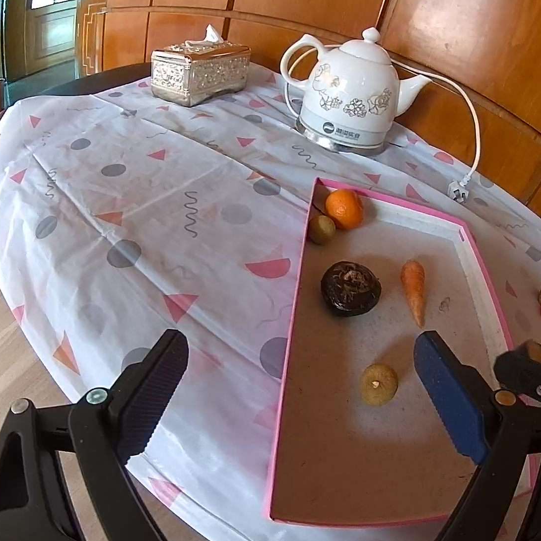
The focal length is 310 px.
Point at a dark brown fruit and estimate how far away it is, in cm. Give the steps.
Location: (351, 287)
Edges: (330, 266), (368, 310)
Span in the image = √((368 − 330)² + (310 − 266)²) = 58 px
Physical span ≈ 4.4 cm
Depth = focal length × physical span ÷ span in the image = 310 × 4.4 ÷ 58 = 23.5 cm
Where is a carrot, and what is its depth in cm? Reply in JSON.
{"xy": [411, 276], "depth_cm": 25.2}
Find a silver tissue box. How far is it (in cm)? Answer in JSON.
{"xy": [191, 72], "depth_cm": 42.4}
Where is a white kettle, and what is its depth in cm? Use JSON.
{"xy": [353, 96], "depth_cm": 38.5}
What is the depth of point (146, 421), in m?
0.069
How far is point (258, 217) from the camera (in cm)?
29.2
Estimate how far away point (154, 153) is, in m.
0.340
